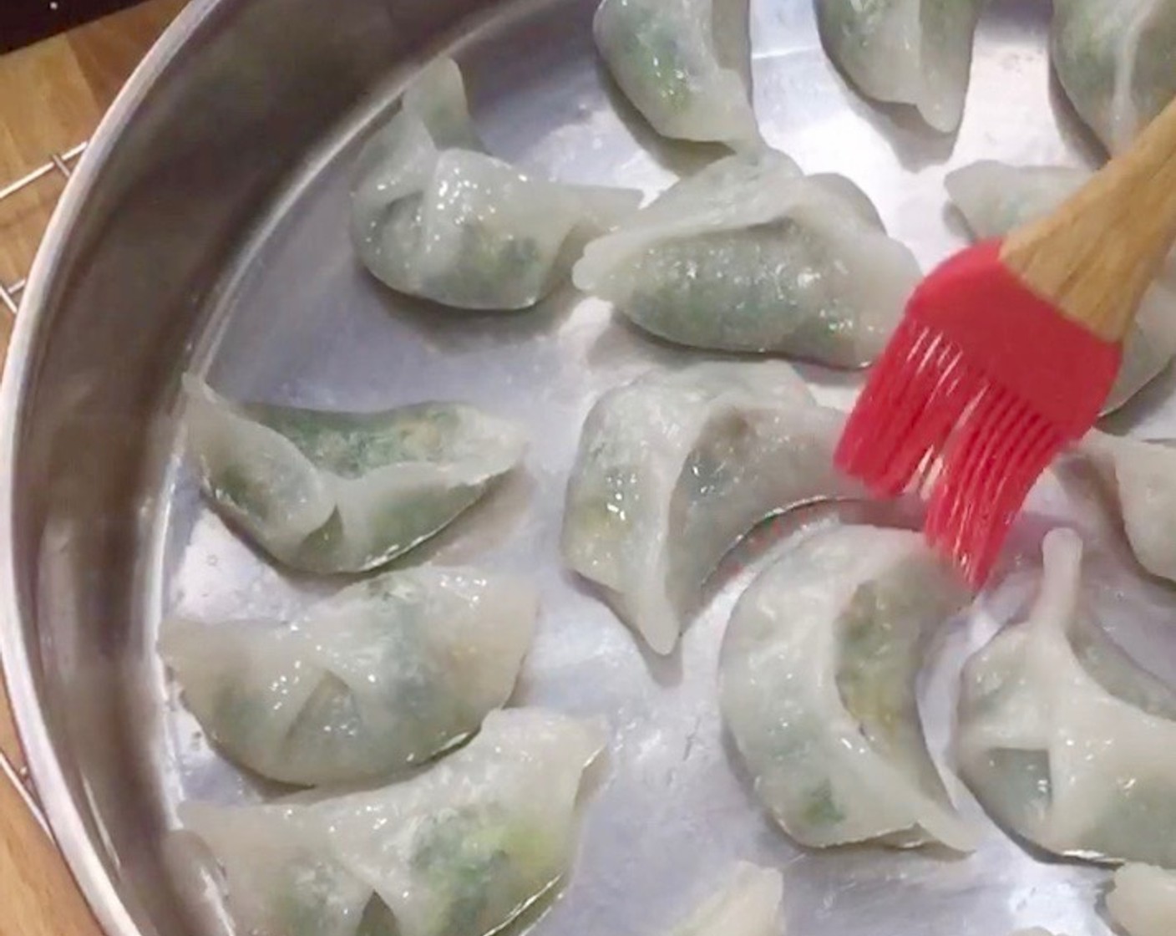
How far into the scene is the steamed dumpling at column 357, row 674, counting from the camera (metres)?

Looking through the camera, the steamed dumpling at column 357, row 674 is about 0.505 metres away.

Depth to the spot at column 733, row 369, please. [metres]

From the lens, the spot at column 733, row 369 is about 0.540 metres away.

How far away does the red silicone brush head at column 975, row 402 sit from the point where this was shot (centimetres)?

In this image, the depth of the red silicone brush head at column 975, row 402 is roughly 50.0 centimetres.

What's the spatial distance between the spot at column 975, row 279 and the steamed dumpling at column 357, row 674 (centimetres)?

Taking depth into account, the spot at column 975, row 279 and the steamed dumpling at column 357, row 674 are 14.1 centimetres apart.

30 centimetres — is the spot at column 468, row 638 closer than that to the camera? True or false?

false

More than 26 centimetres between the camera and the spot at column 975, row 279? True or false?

true

